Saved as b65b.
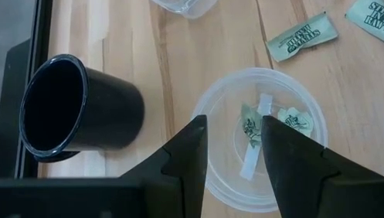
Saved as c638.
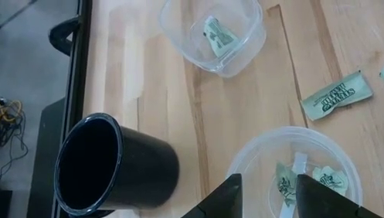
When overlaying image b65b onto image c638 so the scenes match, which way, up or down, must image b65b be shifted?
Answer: down
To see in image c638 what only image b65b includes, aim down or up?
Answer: down
